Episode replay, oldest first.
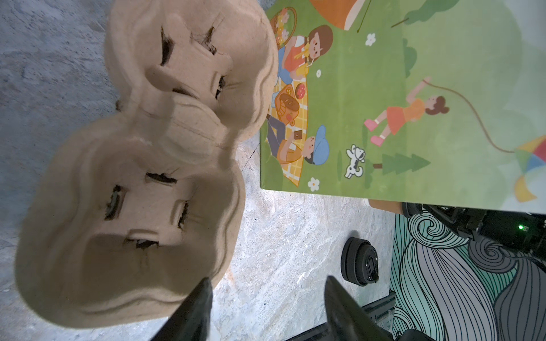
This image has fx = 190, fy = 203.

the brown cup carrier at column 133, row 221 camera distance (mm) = 136
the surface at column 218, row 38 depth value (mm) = 159
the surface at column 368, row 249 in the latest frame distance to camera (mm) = 402
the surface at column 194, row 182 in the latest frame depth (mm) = 158
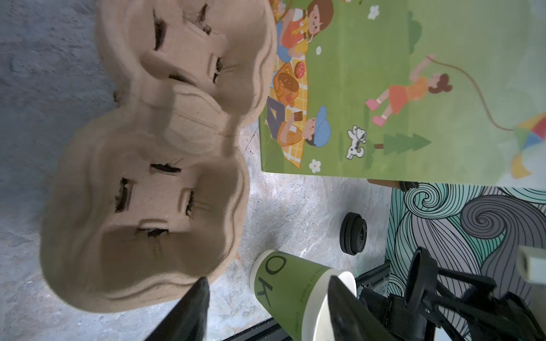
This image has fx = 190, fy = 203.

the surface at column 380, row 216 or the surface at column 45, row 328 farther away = surface at column 380, row 216
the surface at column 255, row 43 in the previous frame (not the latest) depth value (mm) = 159
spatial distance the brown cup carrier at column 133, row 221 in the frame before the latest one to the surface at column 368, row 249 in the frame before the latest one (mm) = 422
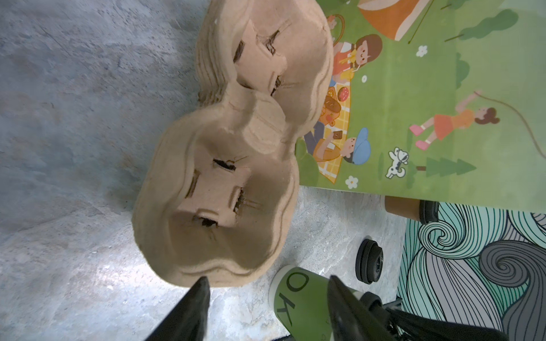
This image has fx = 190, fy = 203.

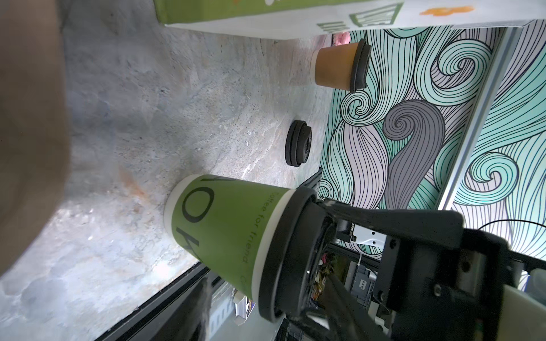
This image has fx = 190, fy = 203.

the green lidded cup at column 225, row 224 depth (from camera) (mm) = 126
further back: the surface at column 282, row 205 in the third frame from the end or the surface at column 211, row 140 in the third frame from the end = surface at column 282, row 205 in the third frame from the end
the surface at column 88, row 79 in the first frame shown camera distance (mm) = 143
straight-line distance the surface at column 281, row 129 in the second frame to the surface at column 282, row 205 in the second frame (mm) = 115
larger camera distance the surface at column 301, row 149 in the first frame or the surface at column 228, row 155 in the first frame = surface at column 301, row 149 in the first frame
